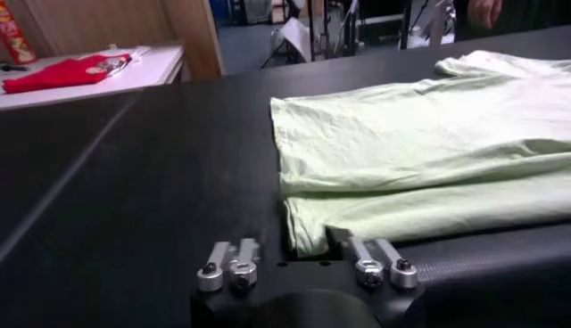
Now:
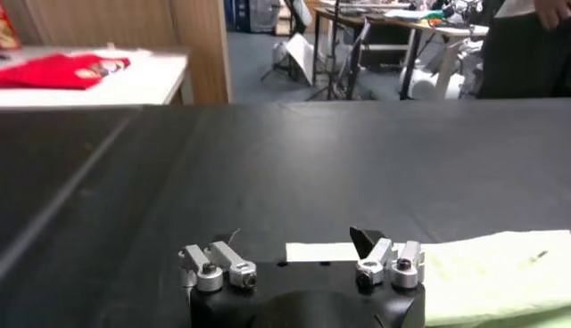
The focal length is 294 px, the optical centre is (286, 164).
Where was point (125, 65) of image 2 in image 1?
[127, 60]
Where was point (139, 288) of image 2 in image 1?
[149, 194]
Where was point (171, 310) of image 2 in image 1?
[172, 202]
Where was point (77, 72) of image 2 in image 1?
[86, 70]
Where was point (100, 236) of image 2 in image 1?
[119, 170]
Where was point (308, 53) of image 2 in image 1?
[304, 36]
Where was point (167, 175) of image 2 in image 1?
[166, 129]
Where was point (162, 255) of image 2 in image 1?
[165, 175]
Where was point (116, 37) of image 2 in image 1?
[117, 41]
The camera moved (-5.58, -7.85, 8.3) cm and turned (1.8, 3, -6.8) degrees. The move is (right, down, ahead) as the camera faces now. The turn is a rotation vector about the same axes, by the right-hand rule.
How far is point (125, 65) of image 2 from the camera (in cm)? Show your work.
Same point in image 1: (127, 60)
Lens distortion: small
With the camera's turn undone = (127, 60) rotated by (-1.8, -3, 6.8) degrees = (122, 48)
Shift in y = 48 - 65 = -17 px
Pixels from centre = 48 - 164 = -116 px
Depth = (focal length × move down - pixels from centre × move ahead) / shift = (294 × (-7.85) - (-116) × 8.3) / (-17) = (-2307.9 - (-962.8)) / (-17) = -1345.1 / (-17) = 79.1 cm
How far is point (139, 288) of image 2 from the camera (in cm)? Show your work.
Same point in image 1: (149, 194)
Lens distortion: small
With the camera's turn undone = (149, 194) rotated by (-1.8, -3, 6.8) degrees = (126, 186)
Shift in y = 186 - 288 = -102 px
Pixels from centre = 186 - 164 = 22 px
Depth = (focal length × move down - pixels from centre × move ahead) / shift = (294 × (-7.85) - 22 × 8.3) / (-102) = (-2307.9 - 182.6) / (-102) = -2490.5 / (-102) = 24.4 cm
